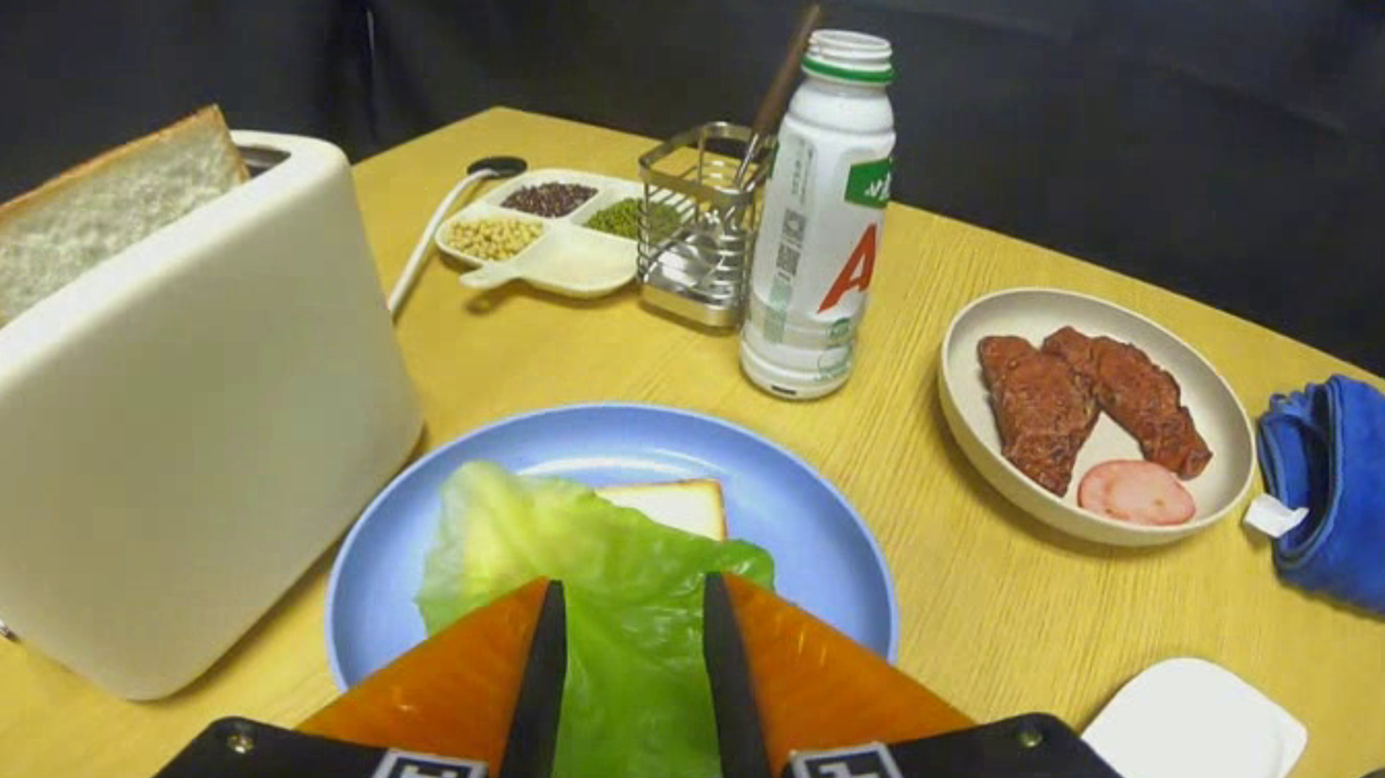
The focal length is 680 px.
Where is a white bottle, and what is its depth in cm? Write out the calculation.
Position in the image: (818, 221)
Edges: (763, 203), (882, 227)
Span in the image = √((882 - 763)² + (227 - 203)²) = 121 px
Real span ≈ 5.7 cm
Depth = focal length × real span / span in the image = 680 × 5.7 / 121 = 32.0 cm
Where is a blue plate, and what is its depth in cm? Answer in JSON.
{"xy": [818, 529], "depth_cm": 25.9}
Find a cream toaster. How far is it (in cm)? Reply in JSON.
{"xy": [147, 459], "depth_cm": 16.9}
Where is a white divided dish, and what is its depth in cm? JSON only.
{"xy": [550, 236], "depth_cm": 48.6}
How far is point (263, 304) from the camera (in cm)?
20.4
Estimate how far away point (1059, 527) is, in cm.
25.0
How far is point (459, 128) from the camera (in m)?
0.740
